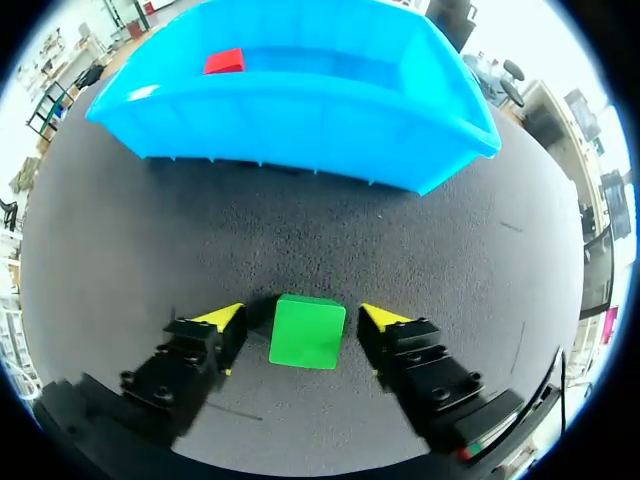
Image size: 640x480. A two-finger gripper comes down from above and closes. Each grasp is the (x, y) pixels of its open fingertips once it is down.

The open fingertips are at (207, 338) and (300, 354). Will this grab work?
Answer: No

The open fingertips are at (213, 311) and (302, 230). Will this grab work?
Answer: No

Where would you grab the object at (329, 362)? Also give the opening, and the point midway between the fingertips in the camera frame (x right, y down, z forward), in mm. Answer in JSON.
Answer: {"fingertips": [[256, 317], [354, 329]], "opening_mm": 52, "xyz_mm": [-2, 48, 102]}

